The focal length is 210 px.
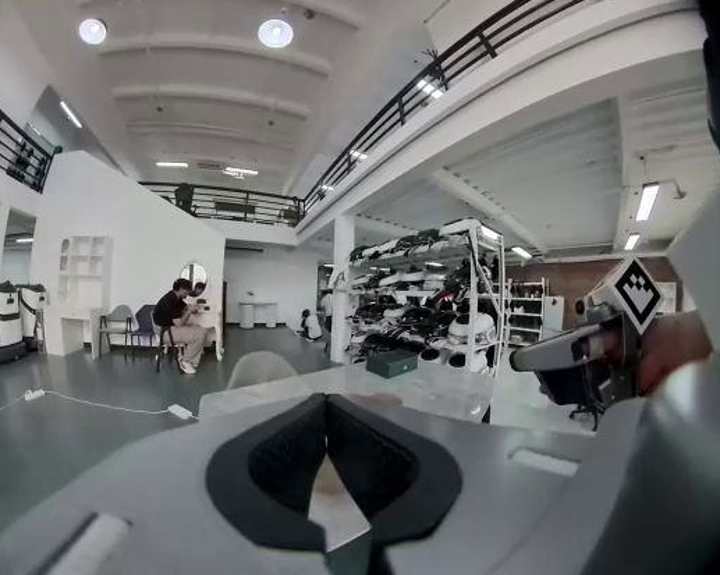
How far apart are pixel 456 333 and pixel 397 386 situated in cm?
111.2

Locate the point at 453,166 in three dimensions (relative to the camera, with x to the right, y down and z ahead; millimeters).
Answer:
(1205, -1501, 2383)

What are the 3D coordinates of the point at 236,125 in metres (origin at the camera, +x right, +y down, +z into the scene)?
(-3.749, -5.270, 4.998)

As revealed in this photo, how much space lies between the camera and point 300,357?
11.540ft

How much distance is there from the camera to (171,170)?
17.813 feet

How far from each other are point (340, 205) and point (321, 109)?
3783mm

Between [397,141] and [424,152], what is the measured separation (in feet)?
1.226

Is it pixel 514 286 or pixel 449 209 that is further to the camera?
pixel 514 286

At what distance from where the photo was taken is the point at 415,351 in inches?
89.40

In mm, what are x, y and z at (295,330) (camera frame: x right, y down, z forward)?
(-1953, 1342, 6177)

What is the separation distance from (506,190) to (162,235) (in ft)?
18.189

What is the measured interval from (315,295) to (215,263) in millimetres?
4025

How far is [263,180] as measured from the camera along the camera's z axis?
7.710 metres

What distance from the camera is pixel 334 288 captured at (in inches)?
127.49

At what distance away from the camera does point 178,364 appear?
204.1 centimetres

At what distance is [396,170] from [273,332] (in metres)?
5.101

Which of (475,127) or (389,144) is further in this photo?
(389,144)

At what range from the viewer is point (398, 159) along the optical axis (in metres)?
2.183

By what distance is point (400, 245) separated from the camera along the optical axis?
2384mm

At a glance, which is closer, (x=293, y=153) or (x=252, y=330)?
(x=252, y=330)

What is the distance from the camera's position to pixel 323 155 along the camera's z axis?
5819 mm

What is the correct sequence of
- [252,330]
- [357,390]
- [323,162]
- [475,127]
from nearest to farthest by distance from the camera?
[357,390], [475,127], [252,330], [323,162]

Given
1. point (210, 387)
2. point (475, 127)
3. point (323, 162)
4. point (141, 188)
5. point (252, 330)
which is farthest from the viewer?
point (323, 162)
